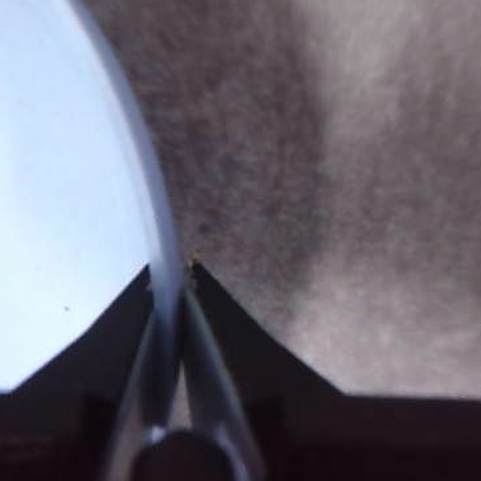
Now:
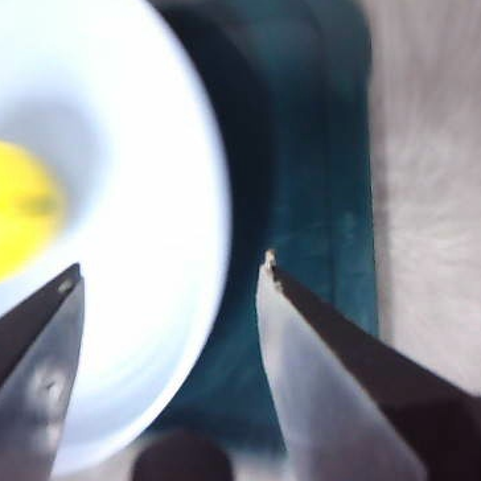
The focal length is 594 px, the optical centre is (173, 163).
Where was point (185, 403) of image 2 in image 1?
out of view
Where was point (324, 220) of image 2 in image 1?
out of view
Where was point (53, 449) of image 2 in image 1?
on the gripper
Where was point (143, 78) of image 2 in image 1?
out of view
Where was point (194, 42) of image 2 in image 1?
out of view
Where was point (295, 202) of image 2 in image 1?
out of view
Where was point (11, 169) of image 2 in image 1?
out of view
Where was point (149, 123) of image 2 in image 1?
out of view
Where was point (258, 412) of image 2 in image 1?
out of view
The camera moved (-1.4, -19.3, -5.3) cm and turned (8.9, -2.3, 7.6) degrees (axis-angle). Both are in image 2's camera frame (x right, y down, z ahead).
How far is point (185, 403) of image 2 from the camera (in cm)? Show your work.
In image 1: out of view, so can't triangulate
Depth: about 21.9 cm
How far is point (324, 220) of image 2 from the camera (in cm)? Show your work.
In image 1: out of view, so can't triangulate
Depth: about 18.9 cm
